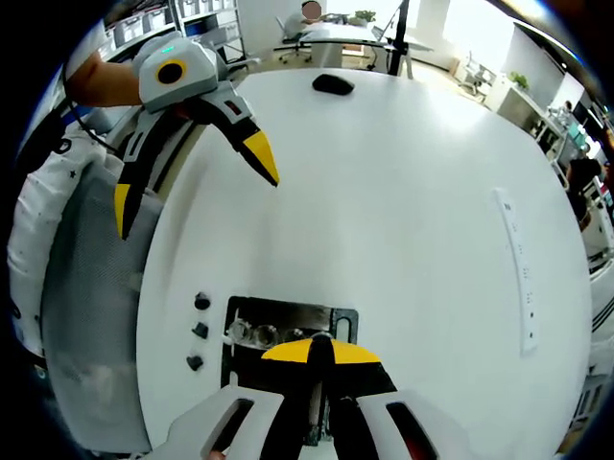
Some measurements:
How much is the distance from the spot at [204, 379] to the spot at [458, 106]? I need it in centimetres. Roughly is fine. 81 centimetres
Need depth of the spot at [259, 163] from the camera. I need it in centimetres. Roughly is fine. 15 centimetres
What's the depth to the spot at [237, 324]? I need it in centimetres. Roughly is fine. 15 centimetres
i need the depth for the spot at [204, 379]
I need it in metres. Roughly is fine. 0.17 metres
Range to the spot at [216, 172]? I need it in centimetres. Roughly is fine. 28 centimetres
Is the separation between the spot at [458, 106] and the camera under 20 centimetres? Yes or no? no
